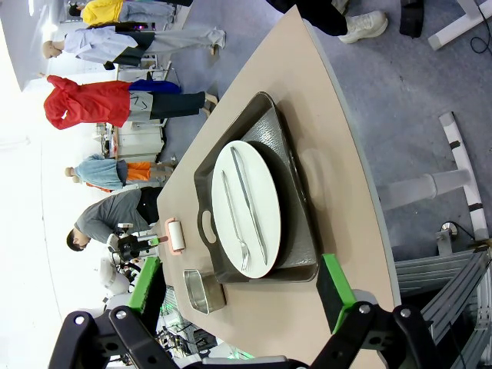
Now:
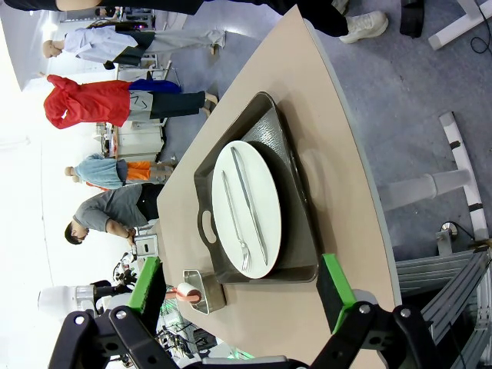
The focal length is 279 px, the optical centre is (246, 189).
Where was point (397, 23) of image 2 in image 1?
[397, 23]
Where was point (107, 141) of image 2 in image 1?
[107, 141]
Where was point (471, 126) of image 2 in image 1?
[471, 126]
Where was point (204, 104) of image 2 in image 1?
[204, 104]
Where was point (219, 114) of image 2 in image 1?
[219, 114]
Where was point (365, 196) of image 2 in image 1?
[364, 196]
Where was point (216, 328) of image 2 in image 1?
[216, 328]
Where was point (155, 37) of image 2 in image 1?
[155, 37]
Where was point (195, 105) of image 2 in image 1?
[195, 106]
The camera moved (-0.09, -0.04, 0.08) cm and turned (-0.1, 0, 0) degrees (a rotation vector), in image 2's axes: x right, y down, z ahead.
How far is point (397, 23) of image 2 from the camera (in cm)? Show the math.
In image 1: (397, 23)
Lens distortion: too large to triangulate
Depth ≈ 94.4 cm
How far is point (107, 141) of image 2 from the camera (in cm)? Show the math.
In image 1: (107, 141)
Lens distortion: too large to triangulate
Depth ≈ 398.5 cm
